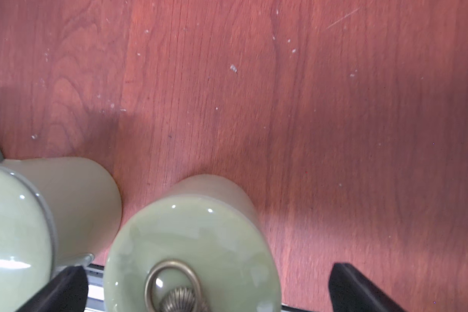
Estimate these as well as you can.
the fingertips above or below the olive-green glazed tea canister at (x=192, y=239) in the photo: below
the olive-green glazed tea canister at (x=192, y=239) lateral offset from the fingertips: 8 mm to the left
